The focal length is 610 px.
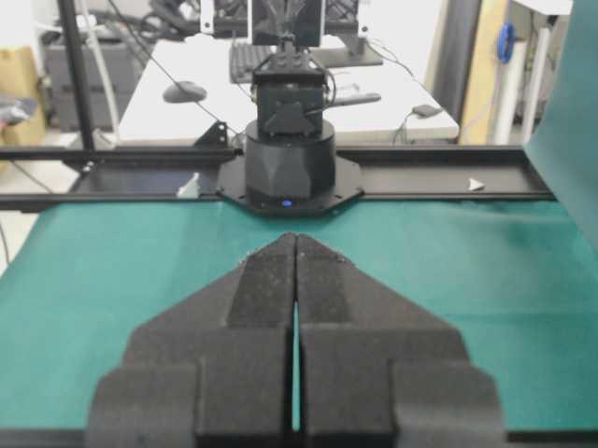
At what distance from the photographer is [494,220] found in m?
0.78

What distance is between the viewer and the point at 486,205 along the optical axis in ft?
2.69

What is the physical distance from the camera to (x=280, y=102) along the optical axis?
2.348 ft

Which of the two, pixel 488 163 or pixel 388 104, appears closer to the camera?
pixel 488 163

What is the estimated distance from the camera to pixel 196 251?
70.7 cm

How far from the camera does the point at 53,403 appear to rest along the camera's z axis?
0.50 metres

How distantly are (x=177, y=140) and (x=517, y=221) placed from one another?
1.852ft

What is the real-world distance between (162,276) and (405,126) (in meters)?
0.59

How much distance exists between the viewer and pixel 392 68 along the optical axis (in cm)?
141.5

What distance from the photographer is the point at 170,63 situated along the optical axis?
1436 millimetres

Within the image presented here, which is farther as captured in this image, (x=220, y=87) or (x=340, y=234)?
(x=220, y=87)

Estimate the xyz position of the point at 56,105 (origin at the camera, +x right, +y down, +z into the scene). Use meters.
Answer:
(-1.200, -0.640, 3.051)

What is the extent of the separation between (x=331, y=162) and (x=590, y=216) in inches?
12.18

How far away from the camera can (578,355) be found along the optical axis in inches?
22.20

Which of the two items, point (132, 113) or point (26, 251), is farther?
point (132, 113)

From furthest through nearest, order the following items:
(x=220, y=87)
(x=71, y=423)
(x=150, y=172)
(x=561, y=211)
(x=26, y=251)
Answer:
(x=220, y=87) > (x=150, y=172) > (x=561, y=211) > (x=26, y=251) > (x=71, y=423)

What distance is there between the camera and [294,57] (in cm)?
70.8

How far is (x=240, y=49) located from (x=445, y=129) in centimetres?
65.4

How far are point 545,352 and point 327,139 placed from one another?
0.35m

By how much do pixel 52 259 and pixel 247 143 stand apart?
27.1 cm

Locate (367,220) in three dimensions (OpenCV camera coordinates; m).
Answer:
(0.093, -0.016, 0.781)

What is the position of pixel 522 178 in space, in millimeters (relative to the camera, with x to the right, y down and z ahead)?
(336, -80, 896)

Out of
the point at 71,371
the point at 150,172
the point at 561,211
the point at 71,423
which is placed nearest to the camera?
the point at 71,423
